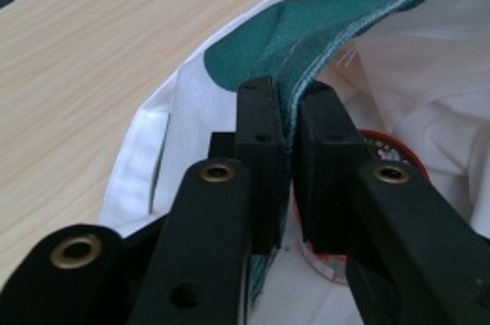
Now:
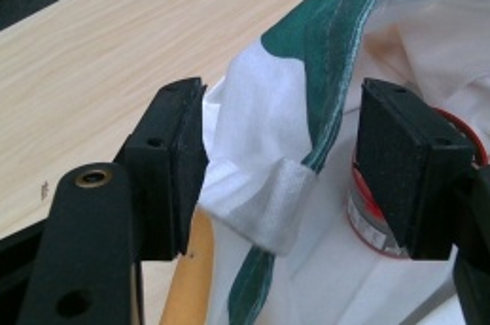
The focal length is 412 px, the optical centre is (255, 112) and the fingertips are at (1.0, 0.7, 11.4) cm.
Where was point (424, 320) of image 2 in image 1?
out of view
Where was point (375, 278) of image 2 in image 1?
[328, 309]
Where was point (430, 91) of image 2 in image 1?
[388, 107]
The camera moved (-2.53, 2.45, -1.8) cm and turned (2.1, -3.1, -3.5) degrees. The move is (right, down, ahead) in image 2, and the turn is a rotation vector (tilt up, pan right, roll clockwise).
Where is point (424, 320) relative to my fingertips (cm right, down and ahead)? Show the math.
Same point in image 1: out of view, so can't triangulate
Depth: about 21.8 cm
Right of the camera = (x - centre x) * depth / focal length = (424 - 255) * 21.8 / 412 = 8.9 cm
Down from the camera = (y - centre y) * depth / focal length = (320 - 112) * 21.8 / 412 = 11.0 cm
From the fingertips = (right, down, depth) - fingertips = (8.9, 11.0, 21.8) - (1.0, 0.7, 11.4) = (7.9, 10.3, 10.4) cm
Between the fingers? no
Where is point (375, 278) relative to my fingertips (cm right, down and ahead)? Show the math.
Same point in image 1: (328, 309)
Lens distortion: small
Corrected for the turn = (328, 309) rotated by (-2.1, 3.1, 3.5) degrees = (340, 335)
Parallax in y = 335 - 278 = 57 px
Pixels from centre = 335 - 112 = 223 px
Depth = (focal length * move down - pixels from centre * move ahead) / parallax = (412 * 2.45 - 223 * (-1.8)) / 57 = (1009.4 - (-401.4)) / 57 = 1410.8 / 57 = 24.8 cm
Right of the camera = (x - centre x) * depth / focal length = (375 - 255) * 24.8 / 412 = 7.2 cm
Down from the camera = (y - centre y) * depth / focal length = (278 - 112) * 24.8 / 412 = 10.0 cm
From the fingertips = (right, down, depth) - fingertips = (7.2, 10.0, 24.8) - (1.0, 0.7, 11.4) = (6.2, 9.3, 13.4) cm
Between the fingers? no
